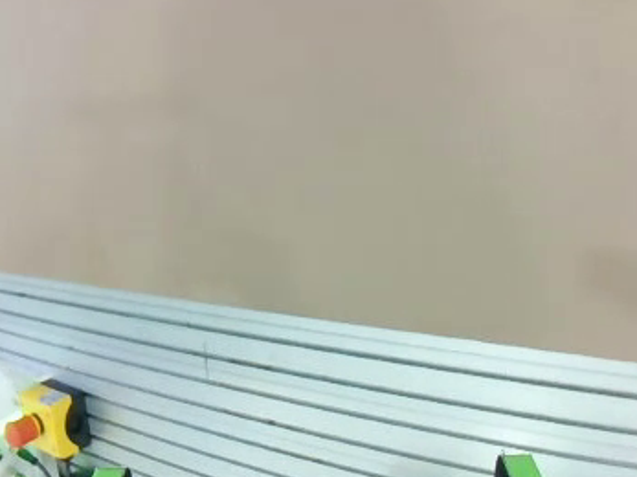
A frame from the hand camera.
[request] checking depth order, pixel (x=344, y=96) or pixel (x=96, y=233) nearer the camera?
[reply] pixel (x=344, y=96)
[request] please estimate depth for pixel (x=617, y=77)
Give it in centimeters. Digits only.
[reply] 30.7
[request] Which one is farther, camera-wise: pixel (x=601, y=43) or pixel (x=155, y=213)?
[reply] pixel (x=155, y=213)
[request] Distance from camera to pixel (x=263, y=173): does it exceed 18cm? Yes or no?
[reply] yes
